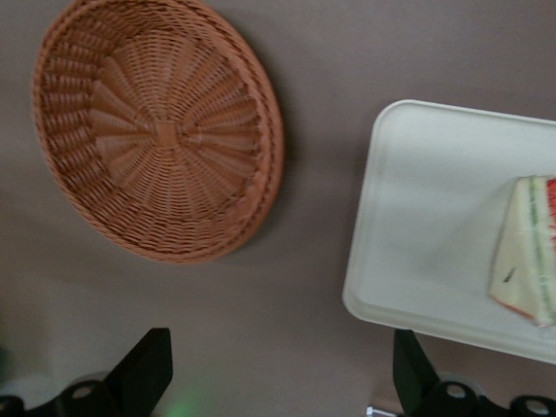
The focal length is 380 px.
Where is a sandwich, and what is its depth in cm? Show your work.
Pixel: (539, 250)
Edge pixels: (538, 176), (538, 325)
Size in pixels = 325 - 176 = 149 px
Physical size ≈ 14.5 cm
Distance from the camera = focal length × physical size / size in pixels = 380 × 14.5 / 149 = 37.0 cm
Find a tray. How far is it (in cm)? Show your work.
Pixel: (428, 217)
Edge pixels: (480, 346), (522, 116)
Size in pixels = √((522 - 480)² + (346 - 116)²) = 234 px
Physical size ≈ 26.5 cm
Distance from the camera = focal length × physical size / size in pixels = 380 × 26.5 / 234 = 43.0 cm
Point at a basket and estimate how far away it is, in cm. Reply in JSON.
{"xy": [156, 121], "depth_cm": 43.2}
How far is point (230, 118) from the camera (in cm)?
41.3
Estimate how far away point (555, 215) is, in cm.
35.2
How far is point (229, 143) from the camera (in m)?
0.422
